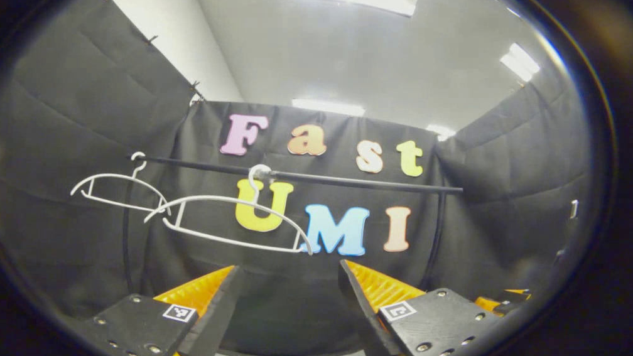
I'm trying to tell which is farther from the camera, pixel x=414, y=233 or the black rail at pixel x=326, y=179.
Of pixel x=414, y=233 and the black rail at pixel x=326, y=179, the more remote from the camera is pixel x=414, y=233.

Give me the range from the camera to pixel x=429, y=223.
The camera's distance to pixel x=429, y=223 comes out to 1.22m.

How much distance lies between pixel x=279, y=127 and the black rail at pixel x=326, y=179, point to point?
The distance separating pixel x=279, y=127 and the black rail at pixel x=326, y=179 is roughly 1.07m.

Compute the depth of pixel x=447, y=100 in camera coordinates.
Pixel x=447, y=100 is at a depth of 2.44m.

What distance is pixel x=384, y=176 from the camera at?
Along the camera's viewing axis, pixel x=384, y=176 is 1.31m out.

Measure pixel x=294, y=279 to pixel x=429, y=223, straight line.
A straight line from pixel x=294, y=279 to pixel x=429, y=223 would be 0.97m long.

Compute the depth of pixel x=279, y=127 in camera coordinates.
In this image, the depth of pixel x=279, y=127 is roughly 1.43m.

